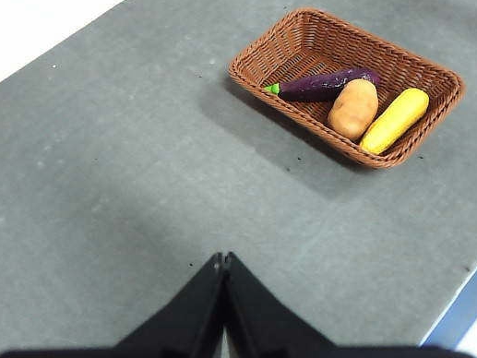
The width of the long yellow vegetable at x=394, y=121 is 0.038 meters.
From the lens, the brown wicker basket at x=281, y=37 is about 0.670 meters away.
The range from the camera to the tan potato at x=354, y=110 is 0.547 meters.
